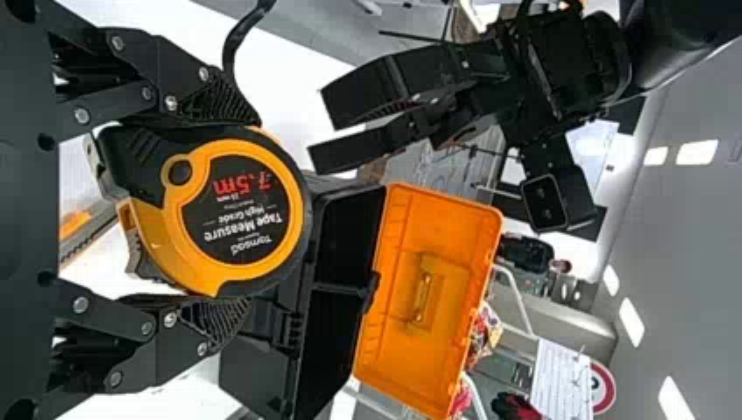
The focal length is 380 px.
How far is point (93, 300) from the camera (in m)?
0.11
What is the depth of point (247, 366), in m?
0.53
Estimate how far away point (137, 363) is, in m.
0.12
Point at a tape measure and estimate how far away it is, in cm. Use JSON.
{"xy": [207, 186], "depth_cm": 15.1}
